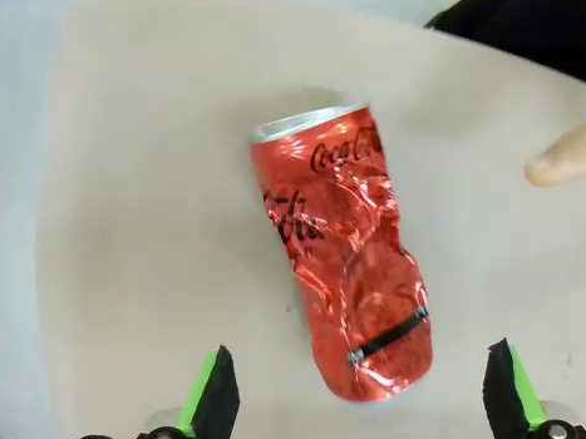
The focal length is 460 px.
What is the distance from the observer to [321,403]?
233mm

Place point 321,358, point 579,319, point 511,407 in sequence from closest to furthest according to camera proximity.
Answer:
point 511,407
point 321,358
point 579,319

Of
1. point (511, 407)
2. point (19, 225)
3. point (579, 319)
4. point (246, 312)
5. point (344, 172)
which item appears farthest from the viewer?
point (19, 225)

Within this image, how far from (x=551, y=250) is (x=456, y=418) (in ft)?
0.38

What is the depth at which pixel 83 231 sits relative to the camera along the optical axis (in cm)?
20.1

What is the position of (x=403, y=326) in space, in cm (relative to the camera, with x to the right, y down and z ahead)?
(4.6, 4.5, 18.3)

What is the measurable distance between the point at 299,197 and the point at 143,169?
3.09 inches

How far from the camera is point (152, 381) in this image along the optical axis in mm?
220

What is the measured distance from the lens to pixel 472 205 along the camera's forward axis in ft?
0.72

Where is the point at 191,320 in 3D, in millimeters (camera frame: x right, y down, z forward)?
(-50, 49, 215)

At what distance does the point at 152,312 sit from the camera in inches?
8.37

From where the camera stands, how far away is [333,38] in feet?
0.64

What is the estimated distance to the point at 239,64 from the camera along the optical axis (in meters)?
0.19

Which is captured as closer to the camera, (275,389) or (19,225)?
(275,389)

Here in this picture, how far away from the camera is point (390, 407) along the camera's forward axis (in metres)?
0.24

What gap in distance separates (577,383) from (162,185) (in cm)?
28.9

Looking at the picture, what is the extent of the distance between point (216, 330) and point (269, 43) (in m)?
0.14

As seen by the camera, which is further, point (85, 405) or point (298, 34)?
point (85, 405)

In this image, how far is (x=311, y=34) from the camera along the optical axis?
0.19 m

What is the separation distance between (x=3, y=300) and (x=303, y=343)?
0.90 metres

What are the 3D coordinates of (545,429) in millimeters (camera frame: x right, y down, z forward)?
(58, 49, 86)

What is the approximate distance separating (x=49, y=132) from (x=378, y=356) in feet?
0.59
